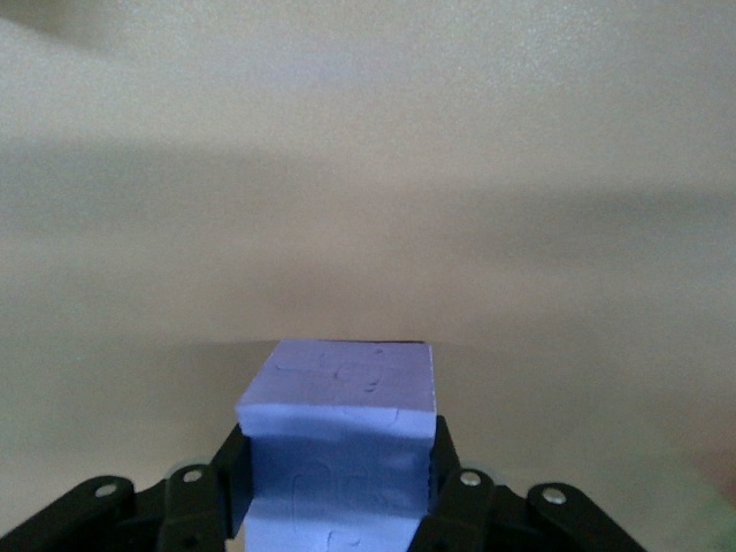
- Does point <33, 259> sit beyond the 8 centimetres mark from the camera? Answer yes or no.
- yes
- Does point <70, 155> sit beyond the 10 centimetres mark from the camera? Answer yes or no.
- yes
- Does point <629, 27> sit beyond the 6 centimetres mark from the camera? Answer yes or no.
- yes
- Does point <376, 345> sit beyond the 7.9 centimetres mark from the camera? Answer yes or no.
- yes
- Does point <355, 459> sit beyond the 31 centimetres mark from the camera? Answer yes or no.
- no
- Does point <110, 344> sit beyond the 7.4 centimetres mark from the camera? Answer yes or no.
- yes
